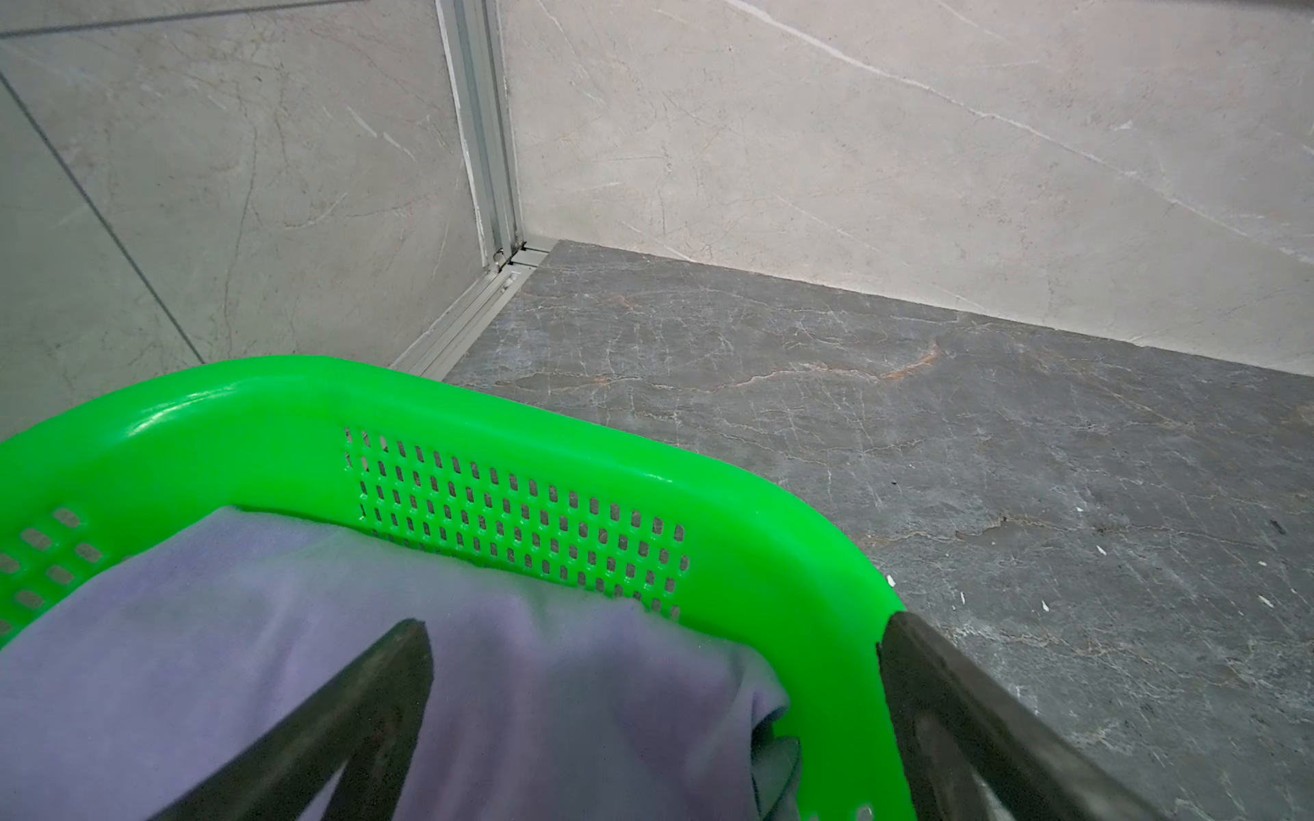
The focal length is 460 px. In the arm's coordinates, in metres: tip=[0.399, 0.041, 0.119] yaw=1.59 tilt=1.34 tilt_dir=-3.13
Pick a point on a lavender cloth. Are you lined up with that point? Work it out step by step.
Lavender cloth: at (285, 661)
Spot straight below the gripper: (645, 736)
Error right in the image: about -0.102 m
Error up in the image: about 0.016 m
Image right, in the arm's axes = (cos(yaw), sin(yaw)) = (cos(1.59), sin(1.59)) = (-0.019, 1.000)
Image up, in the arm's axes = (-sin(yaw), cos(yaw)) = (-1.000, -0.019)
Move = error right * image right + error up * image up = -0.102 * (-0.019, 1.000) + 0.016 * (-1.000, -0.019) = (-0.014, -0.102) m
New position = tip + move = (0.399, 0.041) + (-0.014, -0.102) = (0.385, -0.061) m
Distance to move = sqrt((-0.014)^2 + (-0.102)^2) = 0.103 m
Lined up (within 0.02 m)? 0.103 >= 0.02, so no
